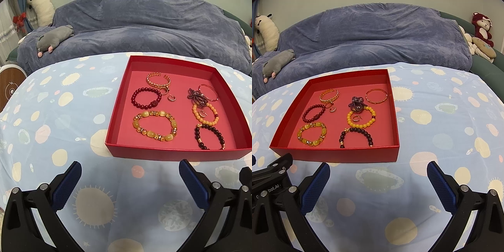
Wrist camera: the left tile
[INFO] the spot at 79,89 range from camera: 11 inches.
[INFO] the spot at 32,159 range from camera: 7 inches.
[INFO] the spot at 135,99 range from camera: 10 inches.
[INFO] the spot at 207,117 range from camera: 8 inches.
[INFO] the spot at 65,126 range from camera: 9 inches.
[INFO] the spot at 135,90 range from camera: 10 inches.
